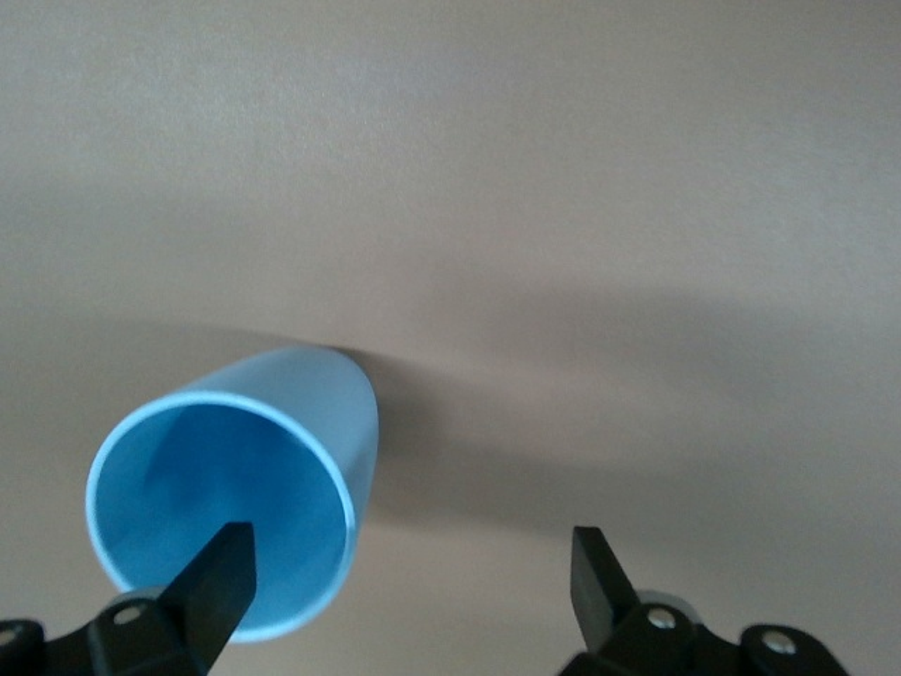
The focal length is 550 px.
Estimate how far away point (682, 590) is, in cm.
27.2
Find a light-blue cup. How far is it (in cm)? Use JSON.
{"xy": [268, 442], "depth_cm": 24.3}
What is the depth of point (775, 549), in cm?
26.5
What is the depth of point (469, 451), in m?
0.26
